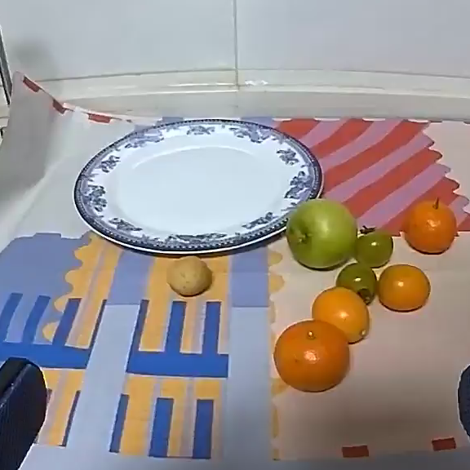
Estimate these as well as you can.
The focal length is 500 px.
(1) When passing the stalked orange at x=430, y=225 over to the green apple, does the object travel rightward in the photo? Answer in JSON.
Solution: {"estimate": "no"}
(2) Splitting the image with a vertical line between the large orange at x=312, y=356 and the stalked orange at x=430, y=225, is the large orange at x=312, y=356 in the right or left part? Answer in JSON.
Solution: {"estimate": "left"}
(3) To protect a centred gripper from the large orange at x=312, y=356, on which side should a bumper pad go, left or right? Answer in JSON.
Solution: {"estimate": "right"}
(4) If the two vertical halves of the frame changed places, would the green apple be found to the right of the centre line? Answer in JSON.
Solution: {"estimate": "no"}
